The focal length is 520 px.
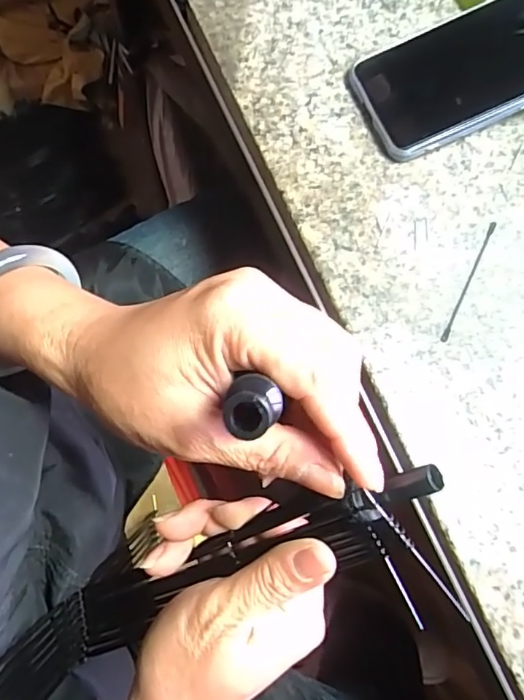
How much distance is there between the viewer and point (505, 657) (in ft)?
0.847

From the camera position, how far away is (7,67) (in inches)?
43.97

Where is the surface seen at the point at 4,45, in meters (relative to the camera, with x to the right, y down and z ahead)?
(-0.529, -0.623, 1.076)

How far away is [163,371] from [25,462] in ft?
0.307

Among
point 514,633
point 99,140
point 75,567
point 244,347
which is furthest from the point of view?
point 99,140

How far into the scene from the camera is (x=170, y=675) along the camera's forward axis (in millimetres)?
205

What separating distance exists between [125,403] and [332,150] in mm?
223

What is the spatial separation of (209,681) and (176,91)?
2.425 feet

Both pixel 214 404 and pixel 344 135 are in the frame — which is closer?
pixel 214 404

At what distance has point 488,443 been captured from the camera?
28.4 cm

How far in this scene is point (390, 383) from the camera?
291 mm

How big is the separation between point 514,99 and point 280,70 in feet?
0.478

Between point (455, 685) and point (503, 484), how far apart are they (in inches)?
29.72

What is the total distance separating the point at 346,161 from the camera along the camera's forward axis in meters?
0.327

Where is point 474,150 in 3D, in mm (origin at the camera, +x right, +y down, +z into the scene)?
(134, -126, 333)

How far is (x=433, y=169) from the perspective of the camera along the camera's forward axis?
12.89 inches

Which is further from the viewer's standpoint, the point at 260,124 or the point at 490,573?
the point at 260,124

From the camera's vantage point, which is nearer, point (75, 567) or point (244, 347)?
point (244, 347)

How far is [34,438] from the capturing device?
0.778 ft

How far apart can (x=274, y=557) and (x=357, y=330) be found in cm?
13.9

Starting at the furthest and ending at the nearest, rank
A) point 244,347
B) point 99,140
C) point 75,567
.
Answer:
point 99,140, point 75,567, point 244,347

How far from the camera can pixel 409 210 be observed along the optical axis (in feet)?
1.048

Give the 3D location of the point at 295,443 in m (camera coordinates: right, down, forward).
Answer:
(0.012, 0.033, 0.184)
